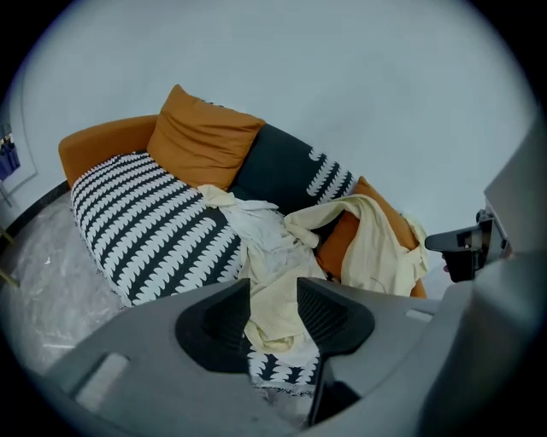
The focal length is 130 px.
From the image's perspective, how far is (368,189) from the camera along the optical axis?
1.309 feet

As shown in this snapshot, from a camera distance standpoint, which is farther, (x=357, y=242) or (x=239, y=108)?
(x=239, y=108)

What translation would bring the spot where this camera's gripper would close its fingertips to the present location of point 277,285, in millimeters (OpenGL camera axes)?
(5, -104, -160)

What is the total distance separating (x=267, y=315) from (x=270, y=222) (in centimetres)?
28.1

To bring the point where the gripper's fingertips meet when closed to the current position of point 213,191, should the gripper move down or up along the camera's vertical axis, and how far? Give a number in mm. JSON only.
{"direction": "up", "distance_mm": 134}

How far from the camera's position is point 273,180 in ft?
1.72

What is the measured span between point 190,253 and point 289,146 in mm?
497

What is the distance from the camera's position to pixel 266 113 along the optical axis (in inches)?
19.07

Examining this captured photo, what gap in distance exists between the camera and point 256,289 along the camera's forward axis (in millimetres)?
256

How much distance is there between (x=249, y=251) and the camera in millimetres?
332

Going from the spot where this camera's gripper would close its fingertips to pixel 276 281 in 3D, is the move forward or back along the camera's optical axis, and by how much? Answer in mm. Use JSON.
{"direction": "forward", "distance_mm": 169}

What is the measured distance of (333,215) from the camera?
41.6cm

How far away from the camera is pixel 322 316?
0.206 ft

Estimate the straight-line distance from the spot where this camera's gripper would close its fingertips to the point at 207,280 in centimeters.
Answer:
22.5

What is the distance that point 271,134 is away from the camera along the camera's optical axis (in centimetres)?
47.5

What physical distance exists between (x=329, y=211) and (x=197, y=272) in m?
0.40

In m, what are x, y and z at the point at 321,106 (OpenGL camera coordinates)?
(0.200, 0.439, -0.403)

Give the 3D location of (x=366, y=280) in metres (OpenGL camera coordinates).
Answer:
(0.291, -0.200, -0.321)

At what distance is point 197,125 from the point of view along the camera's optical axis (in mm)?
353

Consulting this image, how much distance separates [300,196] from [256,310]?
1.407 feet

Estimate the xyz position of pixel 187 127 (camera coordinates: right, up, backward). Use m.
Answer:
(-0.303, 0.320, -0.363)

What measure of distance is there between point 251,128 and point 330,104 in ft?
1.09

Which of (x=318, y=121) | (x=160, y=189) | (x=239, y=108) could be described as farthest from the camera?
(x=239, y=108)

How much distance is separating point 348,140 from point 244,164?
0.45m

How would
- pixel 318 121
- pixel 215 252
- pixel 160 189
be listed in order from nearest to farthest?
pixel 215 252
pixel 160 189
pixel 318 121

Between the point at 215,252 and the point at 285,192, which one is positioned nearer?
the point at 215,252
